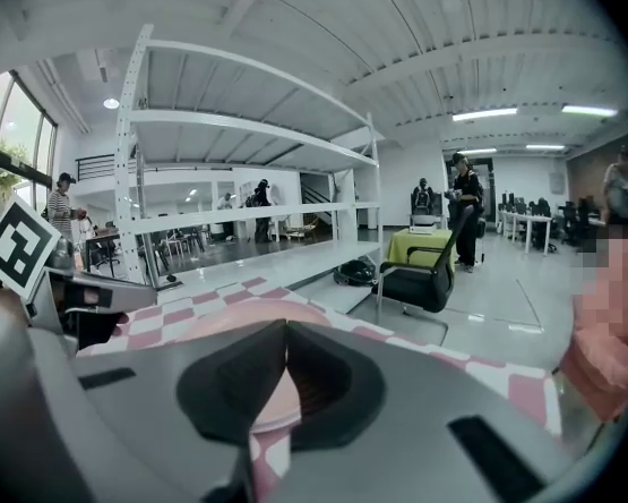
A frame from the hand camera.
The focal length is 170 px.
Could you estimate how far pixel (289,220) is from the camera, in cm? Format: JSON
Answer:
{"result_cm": 424.4}
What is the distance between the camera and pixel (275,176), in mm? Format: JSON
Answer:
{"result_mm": 4248}
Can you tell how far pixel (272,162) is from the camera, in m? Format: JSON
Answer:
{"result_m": 1.269}
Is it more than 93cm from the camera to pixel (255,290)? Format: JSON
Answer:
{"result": false}
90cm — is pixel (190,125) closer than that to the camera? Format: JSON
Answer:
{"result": true}
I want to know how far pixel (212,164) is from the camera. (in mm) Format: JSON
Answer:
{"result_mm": 1014}
